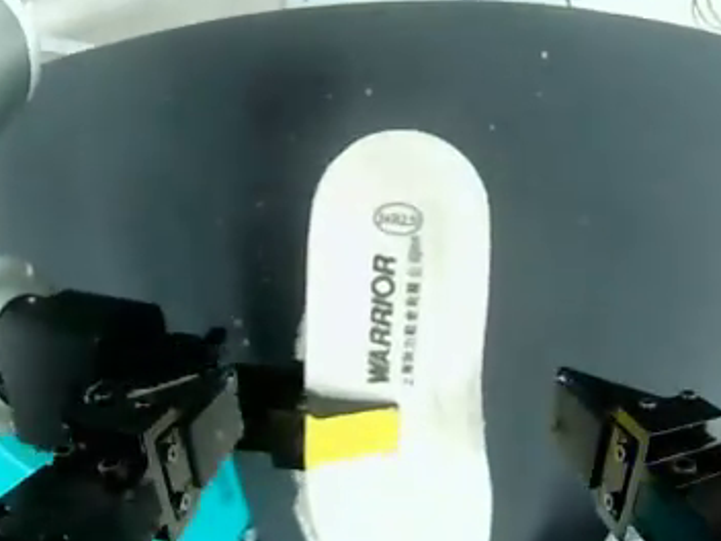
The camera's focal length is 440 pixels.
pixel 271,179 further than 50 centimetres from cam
nope
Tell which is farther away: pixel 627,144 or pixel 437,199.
pixel 627,144
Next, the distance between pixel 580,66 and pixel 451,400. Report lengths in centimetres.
23.2 centimetres
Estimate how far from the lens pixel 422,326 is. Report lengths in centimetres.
15.9 centimetres
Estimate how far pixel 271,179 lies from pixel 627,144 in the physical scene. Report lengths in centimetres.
26.1 centimetres
